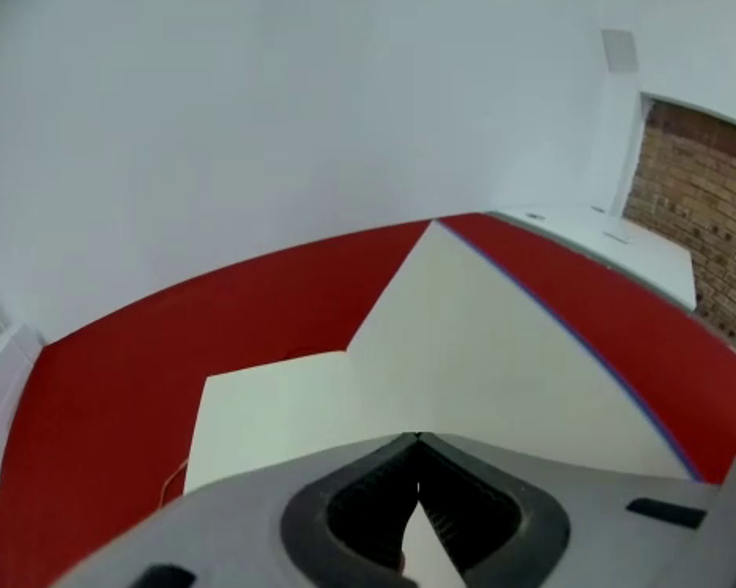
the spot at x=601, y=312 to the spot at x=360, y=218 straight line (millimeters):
489
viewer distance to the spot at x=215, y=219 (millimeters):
403
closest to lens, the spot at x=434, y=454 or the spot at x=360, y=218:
spot at x=434, y=454
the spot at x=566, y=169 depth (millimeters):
739
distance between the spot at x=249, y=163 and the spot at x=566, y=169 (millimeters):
1123
